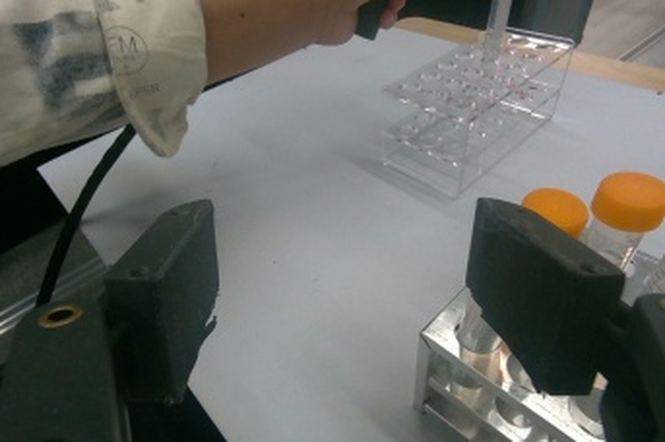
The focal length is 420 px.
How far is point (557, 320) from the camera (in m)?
0.075
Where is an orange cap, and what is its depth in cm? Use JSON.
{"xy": [633, 198], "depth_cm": 13.8}
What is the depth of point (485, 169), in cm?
35.2
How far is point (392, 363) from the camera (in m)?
0.244
